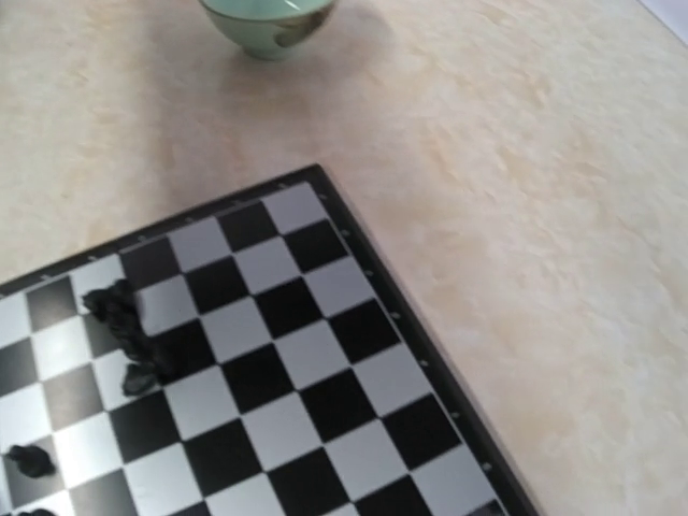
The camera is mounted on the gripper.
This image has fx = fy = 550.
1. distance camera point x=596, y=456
Around 0.278 meters
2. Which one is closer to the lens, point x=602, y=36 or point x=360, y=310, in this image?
Point x=360, y=310
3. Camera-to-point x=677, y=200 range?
Around 0.379 meters
